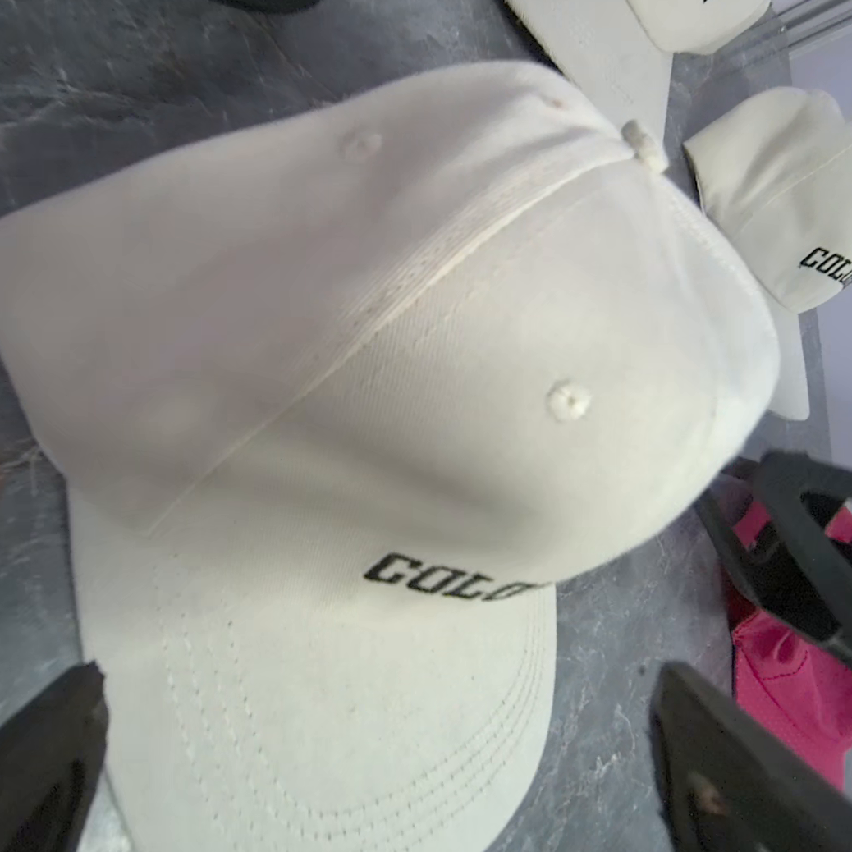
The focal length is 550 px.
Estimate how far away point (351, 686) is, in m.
0.167
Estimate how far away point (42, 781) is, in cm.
8.3
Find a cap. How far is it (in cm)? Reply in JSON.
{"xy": [388, 342], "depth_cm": 9.8}
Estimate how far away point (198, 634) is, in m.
0.144
